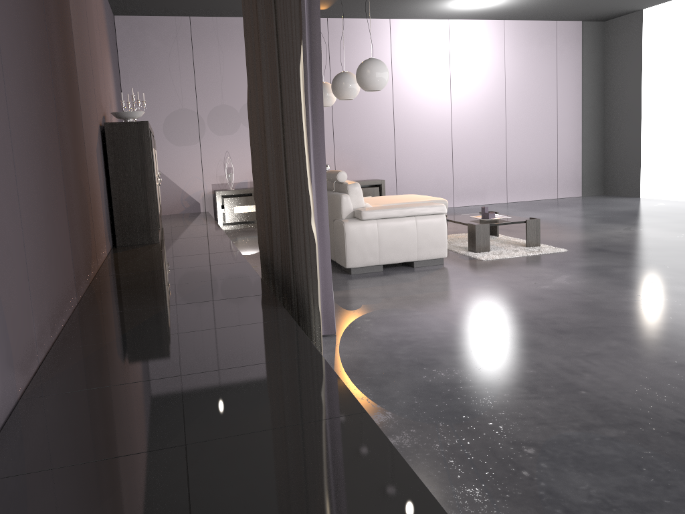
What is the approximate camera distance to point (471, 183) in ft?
32.3

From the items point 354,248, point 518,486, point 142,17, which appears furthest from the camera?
point 142,17

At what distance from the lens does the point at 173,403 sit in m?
1.81

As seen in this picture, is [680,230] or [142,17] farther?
[142,17]

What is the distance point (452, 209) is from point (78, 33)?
6573mm

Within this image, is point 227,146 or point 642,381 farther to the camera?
point 227,146

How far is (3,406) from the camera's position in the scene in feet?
5.73

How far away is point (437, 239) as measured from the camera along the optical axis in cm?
510

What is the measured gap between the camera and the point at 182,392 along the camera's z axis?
1.88 meters

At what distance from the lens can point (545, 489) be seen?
1.77 meters

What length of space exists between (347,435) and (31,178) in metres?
1.67

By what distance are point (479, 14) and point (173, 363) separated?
27.6 feet

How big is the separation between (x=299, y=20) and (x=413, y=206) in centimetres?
260

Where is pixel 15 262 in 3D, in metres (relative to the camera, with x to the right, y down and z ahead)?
(-1.11, 0.12, 2.02)

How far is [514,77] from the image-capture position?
9.85m

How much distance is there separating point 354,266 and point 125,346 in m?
2.73

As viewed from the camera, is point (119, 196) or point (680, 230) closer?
point (119, 196)

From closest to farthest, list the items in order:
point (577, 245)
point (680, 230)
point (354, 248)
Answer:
1. point (354, 248)
2. point (577, 245)
3. point (680, 230)

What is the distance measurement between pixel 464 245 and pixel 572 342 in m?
3.00

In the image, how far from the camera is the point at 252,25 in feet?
13.1

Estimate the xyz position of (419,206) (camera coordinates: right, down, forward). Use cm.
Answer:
(65, -18, 504)

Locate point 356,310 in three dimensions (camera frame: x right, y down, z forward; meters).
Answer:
(0.09, 0.54, 3.84)

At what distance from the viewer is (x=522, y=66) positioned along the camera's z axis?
987 centimetres
